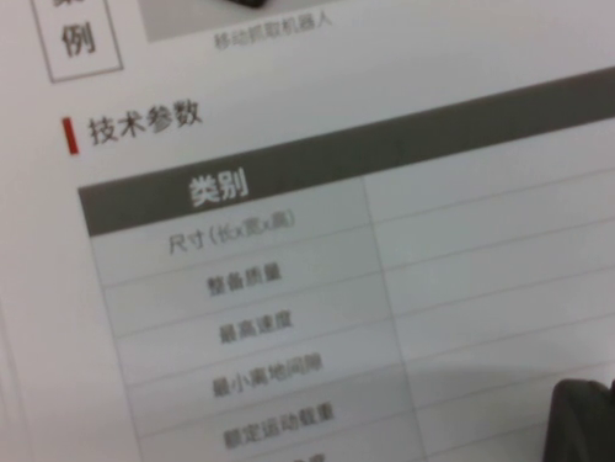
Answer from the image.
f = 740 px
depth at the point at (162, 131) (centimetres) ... 12.9
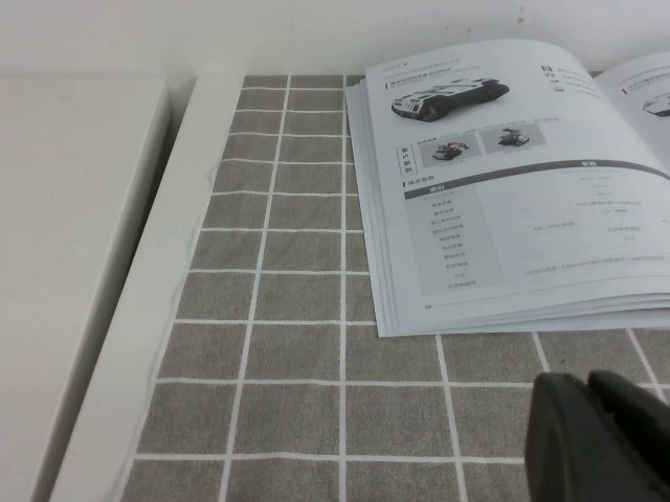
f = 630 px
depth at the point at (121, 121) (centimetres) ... 51.8
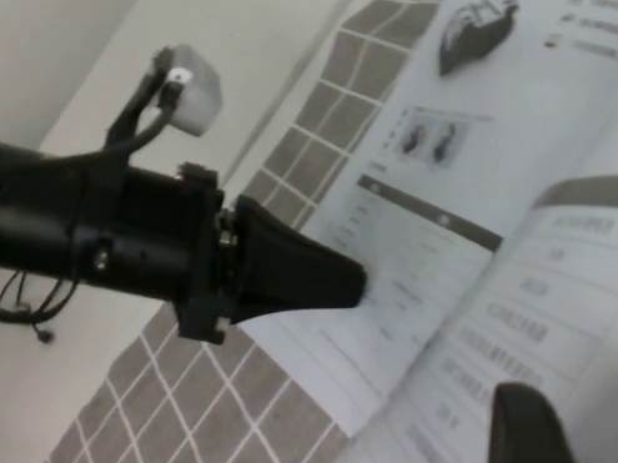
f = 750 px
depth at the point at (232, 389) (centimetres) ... 43.3
